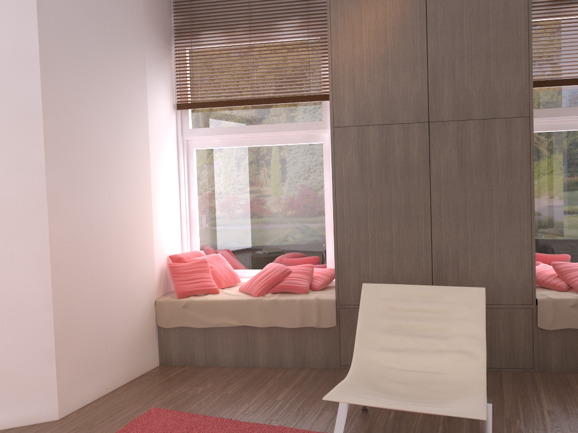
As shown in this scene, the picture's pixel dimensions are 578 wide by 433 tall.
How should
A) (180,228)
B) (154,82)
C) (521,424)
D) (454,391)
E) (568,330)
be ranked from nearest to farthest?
(454,391) < (521,424) < (568,330) < (154,82) < (180,228)

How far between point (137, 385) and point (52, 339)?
80cm

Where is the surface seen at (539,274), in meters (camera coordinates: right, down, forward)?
(1.94, 0.45, 3.86)

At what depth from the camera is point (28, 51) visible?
292 cm

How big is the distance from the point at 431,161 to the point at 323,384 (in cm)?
174

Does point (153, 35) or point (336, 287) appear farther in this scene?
point (153, 35)

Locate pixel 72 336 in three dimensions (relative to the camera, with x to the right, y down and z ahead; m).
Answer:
(-1.36, 0.76, 3.14)

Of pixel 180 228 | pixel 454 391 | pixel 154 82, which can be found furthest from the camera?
pixel 180 228

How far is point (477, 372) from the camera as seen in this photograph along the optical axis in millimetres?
2545

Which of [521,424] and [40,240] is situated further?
[40,240]

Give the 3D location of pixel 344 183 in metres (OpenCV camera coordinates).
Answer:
(0.40, -0.24, 3.68)

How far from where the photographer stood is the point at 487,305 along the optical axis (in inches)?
141

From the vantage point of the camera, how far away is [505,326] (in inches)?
140

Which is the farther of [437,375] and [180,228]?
[180,228]

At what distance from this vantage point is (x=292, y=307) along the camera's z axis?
376 cm

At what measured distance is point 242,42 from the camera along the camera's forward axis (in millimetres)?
4325

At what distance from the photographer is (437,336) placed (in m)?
2.76

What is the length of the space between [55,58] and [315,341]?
2605 mm

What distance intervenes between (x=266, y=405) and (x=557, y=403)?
176 cm

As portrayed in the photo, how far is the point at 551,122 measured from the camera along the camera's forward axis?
13.5ft

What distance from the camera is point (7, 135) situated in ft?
9.48

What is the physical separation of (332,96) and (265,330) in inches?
72.4

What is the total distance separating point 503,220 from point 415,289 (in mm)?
1077
